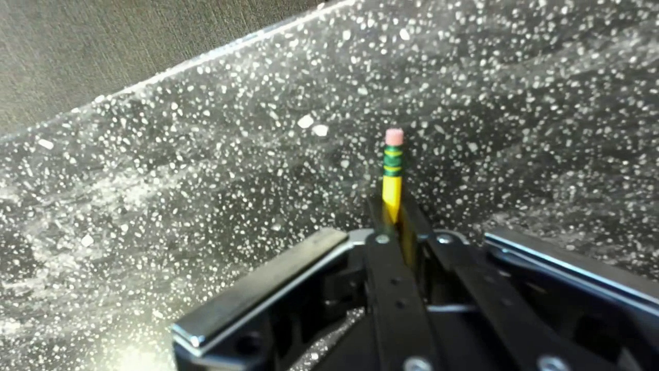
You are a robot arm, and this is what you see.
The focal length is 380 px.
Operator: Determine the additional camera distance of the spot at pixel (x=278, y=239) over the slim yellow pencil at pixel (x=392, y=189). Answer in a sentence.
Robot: My estimate is 1.1 in.
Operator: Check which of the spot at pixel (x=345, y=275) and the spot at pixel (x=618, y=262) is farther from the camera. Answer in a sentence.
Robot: I think the spot at pixel (x=618, y=262).
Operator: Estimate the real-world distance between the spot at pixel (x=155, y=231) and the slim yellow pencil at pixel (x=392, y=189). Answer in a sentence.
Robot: That's roughly 4.7 in.
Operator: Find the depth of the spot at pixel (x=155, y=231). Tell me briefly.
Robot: Approximately 7.4 in.
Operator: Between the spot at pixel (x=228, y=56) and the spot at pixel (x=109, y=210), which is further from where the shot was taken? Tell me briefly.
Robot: The spot at pixel (x=109, y=210), I'd say.
